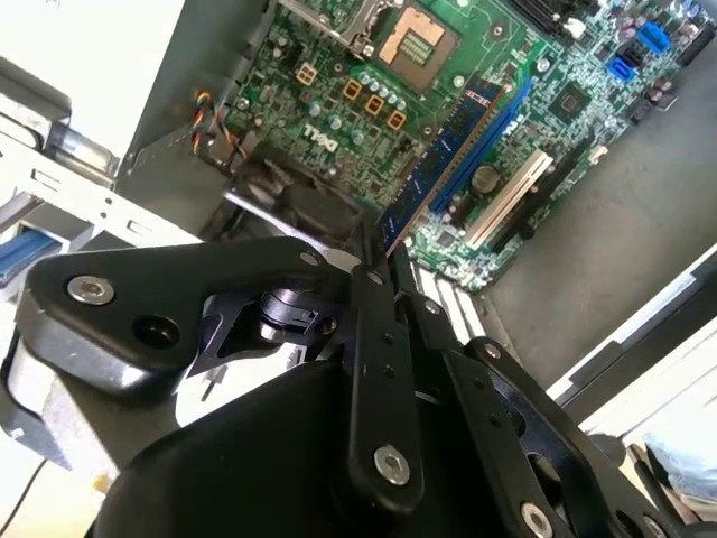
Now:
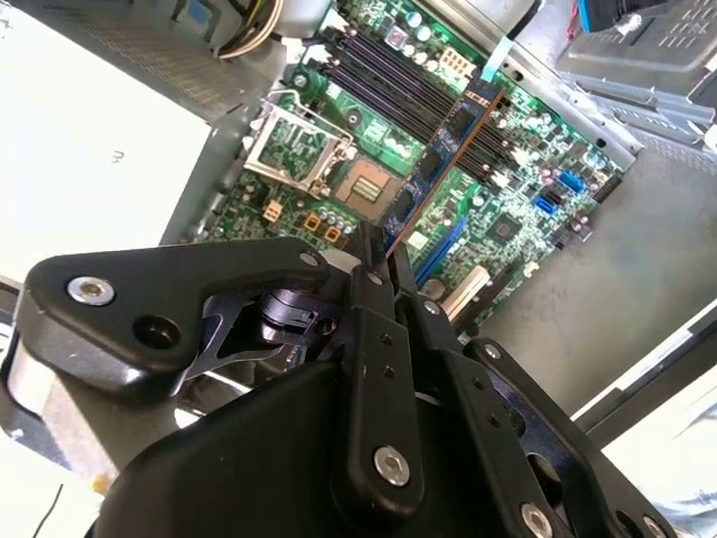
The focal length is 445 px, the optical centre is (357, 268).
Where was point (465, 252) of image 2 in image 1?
[523, 133]
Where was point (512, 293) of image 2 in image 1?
[574, 186]
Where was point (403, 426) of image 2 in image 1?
on the gripper
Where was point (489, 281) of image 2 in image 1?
[550, 167]
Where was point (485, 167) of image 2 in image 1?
[555, 17]
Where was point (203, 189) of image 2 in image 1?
[233, 1]
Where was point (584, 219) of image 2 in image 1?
[666, 84]
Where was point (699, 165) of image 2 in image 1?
out of view
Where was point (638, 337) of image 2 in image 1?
out of view
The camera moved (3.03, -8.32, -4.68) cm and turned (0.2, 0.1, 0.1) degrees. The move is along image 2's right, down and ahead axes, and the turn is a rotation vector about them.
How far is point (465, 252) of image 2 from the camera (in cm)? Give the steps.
Same point in image 1: (523, 133)
Lens distortion: small
Corrected for the turn = (523, 133) rotated by (-0.2, -0.1, -0.1) degrees = (522, 134)
Parallax in y = 134 − 252 = -118 px
Pixels from centre = 134 − 268 = -134 px
Depth = (focal length × move down − pixels from centre × move ahead) ÷ parallax = (445 × (-8.32) − (-134) × (-4.68)) ÷ (-118) = (-3702.4 − 627.12) ÷ (-118) = -4329.52 ÷ (-118) = 36.7 cm
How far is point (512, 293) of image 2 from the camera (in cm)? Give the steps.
Same point in image 1: (574, 186)
Lens distortion: small
Corrected for the turn = (574, 186) rotated by (-0.2, -0.1, -0.1) degrees = (573, 187)
Parallax in y = 187 − 293 = -106 px
Pixels from centre = 187 − 268 = -81 px
Depth = (focal length × move down − pixels from centre × move ahead) ÷ parallax = (445 × (-8.32) − (-81) × (-4.68)) ÷ (-106) = (-3702.4 − 379.08) ÷ (-106) = -4081.48 ÷ (-106) = 38.5 cm
